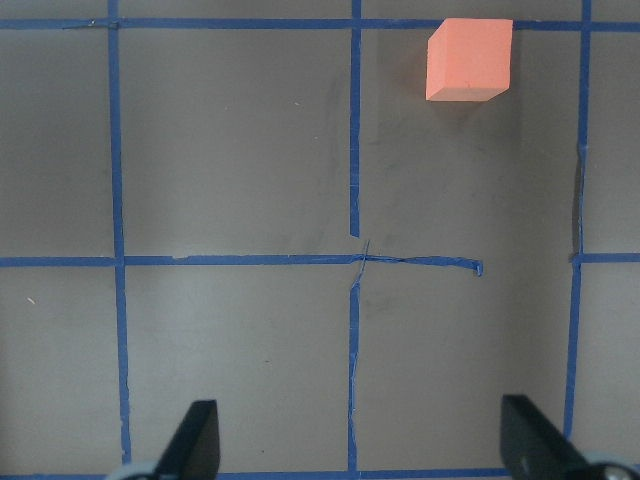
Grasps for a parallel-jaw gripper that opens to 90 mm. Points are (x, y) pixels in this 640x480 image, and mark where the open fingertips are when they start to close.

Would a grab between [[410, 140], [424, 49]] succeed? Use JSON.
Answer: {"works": false, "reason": "slips"}

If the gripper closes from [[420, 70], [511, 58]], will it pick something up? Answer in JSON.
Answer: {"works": true}

